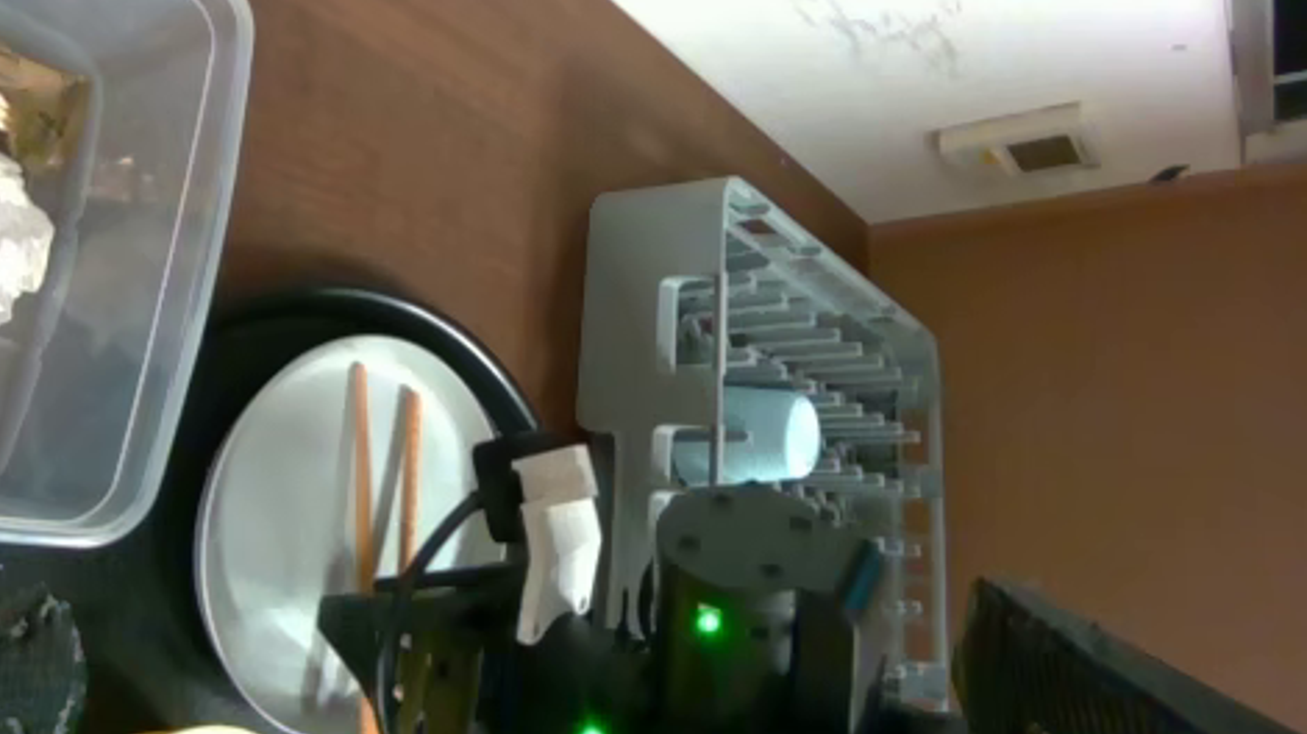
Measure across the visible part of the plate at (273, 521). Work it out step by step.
Actual size ≈ 17.5 cm
Opposite edges: (241, 691), (405, 344)
Size in the image = √((405 − 241)² + (691 − 344)²) = 384 px
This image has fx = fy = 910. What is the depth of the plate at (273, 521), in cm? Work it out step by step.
Depth = focal length × actual size / size in the image = 910 × 17.5 / 384 = 41.5 cm
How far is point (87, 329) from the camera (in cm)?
31.0
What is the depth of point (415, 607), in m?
0.36
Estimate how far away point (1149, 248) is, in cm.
93.2
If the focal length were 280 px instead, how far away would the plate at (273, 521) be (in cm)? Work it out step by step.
Depth = focal length × actual size / size in the image = 280 × 17.5 / 384 = 12.8 cm
